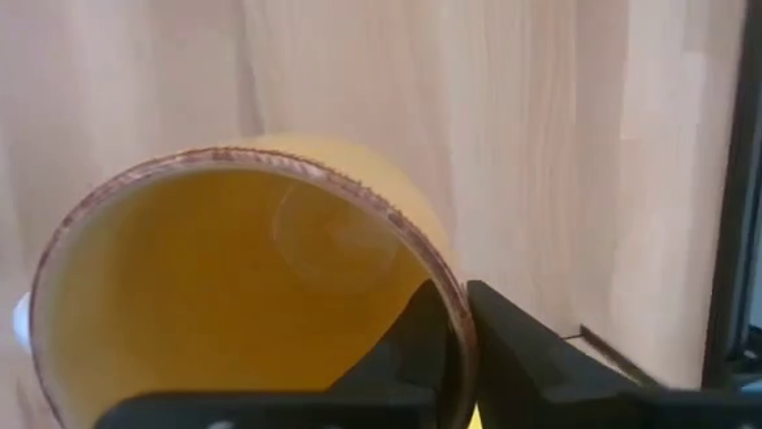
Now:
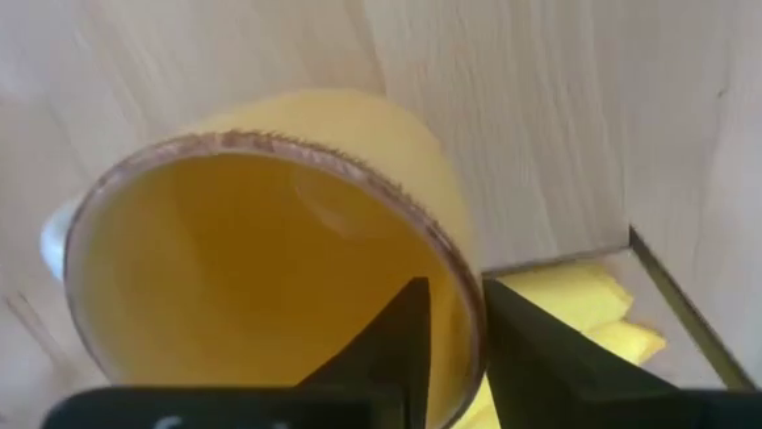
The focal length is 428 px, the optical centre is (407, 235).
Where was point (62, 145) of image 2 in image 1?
hidden
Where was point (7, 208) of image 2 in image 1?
hidden
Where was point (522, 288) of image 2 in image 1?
hidden
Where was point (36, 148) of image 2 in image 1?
hidden
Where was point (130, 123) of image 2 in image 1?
hidden
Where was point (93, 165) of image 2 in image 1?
hidden
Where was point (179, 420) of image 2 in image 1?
on the gripper
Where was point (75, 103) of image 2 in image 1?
hidden
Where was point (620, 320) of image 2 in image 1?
hidden
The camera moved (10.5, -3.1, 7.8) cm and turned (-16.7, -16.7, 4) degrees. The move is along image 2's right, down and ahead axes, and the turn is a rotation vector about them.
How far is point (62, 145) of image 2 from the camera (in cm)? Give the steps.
In image 1: hidden, so can't triangulate
Depth ≈ 22.4 cm
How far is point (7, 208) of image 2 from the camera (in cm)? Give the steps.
In image 1: hidden, so can't triangulate
Depth ≈ 24.4 cm
